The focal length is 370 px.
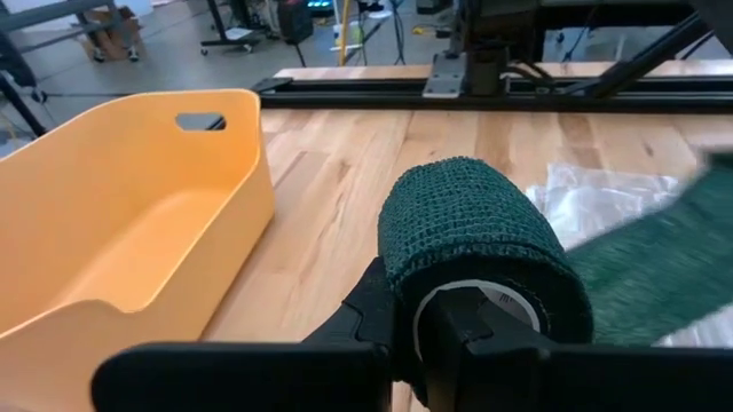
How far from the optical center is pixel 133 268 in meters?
0.356

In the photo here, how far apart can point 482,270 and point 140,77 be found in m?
4.289

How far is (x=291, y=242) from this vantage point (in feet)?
1.170

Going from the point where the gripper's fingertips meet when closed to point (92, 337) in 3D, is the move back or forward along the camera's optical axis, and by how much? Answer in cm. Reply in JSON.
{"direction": "forward", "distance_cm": 8.2}

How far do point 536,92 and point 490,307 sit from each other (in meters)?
0.494

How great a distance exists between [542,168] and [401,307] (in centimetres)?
36.1

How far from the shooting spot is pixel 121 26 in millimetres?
3682

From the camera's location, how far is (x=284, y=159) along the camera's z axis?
1.560ft

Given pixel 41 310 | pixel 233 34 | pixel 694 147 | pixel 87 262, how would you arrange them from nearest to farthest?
1. pixel 41 310
2. pixel 87 262
3. pixel 694 147
4. pixel 233 34

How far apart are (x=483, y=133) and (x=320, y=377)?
46.8cm

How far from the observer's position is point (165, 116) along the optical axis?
38.0 cm

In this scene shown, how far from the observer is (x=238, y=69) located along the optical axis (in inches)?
131.12

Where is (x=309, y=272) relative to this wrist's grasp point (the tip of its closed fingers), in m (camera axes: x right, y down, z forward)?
(-0.062, 0.036, 0.215)

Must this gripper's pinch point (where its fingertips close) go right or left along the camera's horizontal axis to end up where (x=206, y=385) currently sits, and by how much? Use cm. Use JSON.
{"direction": "left", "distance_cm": 2.5}

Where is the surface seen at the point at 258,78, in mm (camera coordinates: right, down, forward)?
(-924, -1091, 3076)

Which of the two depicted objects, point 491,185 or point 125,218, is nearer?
point 491,185

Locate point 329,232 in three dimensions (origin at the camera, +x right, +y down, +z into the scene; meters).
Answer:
(-0.039, 0.023, 0.360)

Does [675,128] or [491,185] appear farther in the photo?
[675,128]

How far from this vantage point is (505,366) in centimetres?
4.7

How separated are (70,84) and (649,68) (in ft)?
15.317

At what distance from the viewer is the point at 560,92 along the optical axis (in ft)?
1.563

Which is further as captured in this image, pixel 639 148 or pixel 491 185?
pixel 639 148

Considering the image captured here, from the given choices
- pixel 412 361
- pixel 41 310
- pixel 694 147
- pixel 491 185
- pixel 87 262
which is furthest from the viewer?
pixel 694 147

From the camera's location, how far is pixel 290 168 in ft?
1.498

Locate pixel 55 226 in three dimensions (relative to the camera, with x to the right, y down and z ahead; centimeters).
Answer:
(-28.2, 1.5, 33.0)

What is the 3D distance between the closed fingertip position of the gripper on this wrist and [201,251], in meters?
0.198

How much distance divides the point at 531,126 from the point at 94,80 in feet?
14.442
